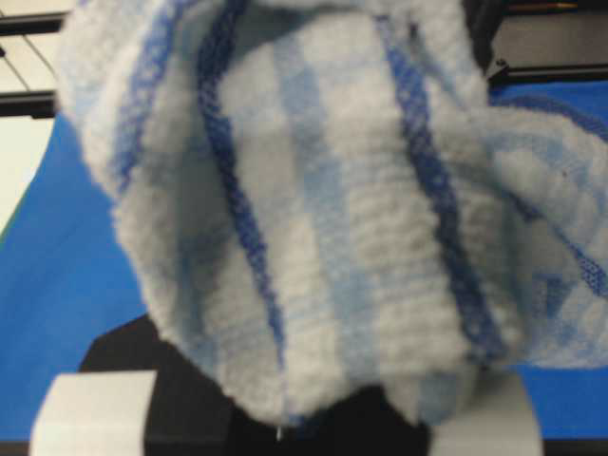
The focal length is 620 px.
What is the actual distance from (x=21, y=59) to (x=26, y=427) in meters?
0.491

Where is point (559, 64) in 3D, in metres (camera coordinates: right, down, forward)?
(0.249, -0.167, 0.594)

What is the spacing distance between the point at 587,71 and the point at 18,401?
1.768ft

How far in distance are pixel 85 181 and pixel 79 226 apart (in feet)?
0.176

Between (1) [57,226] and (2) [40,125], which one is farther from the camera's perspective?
(2) [40,125]

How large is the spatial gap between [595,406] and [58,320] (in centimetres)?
34.6

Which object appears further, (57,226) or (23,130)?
(23,130)

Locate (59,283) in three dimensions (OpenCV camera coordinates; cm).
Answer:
(-17.6, 3.4, 45.2)

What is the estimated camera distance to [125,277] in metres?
0.450

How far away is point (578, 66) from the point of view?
1.871ft

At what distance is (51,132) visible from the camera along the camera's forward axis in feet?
1.880

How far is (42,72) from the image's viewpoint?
683 millimetres

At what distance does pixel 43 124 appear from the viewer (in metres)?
0.607

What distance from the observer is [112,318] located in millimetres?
425

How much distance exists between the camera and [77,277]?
45.4 cm

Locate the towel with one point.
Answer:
(314, 218)

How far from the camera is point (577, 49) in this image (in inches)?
24.03

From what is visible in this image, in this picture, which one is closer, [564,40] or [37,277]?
[37,277]
